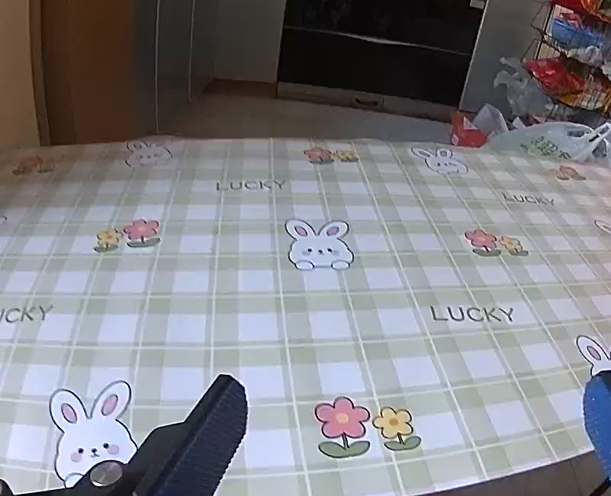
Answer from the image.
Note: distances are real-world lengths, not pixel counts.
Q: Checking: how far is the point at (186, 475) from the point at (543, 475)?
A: Around 36.9 in
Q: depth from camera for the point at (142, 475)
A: Around 3.3 in
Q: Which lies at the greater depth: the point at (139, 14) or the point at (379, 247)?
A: The point at (139, 14)
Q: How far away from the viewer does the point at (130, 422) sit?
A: Around 13.0 in
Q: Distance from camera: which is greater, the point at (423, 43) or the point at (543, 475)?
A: The point at (423, 43)
